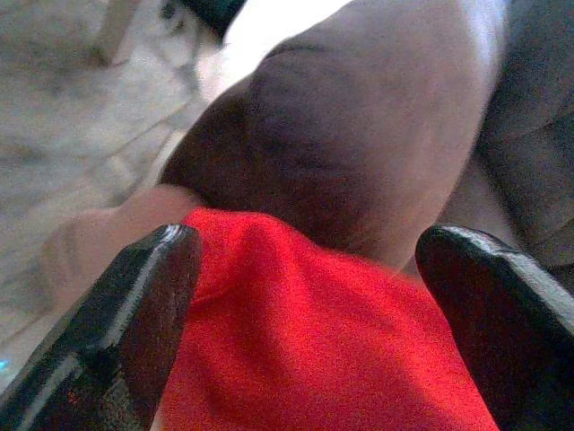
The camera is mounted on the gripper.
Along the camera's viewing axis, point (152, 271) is 7 cm out.
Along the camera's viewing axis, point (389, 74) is 30 cm out.
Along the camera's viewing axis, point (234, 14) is 80 cm out.
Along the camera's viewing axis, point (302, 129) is 27 cm out.
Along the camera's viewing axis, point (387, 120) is 29 cm out.
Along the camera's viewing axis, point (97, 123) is 70 cm out.
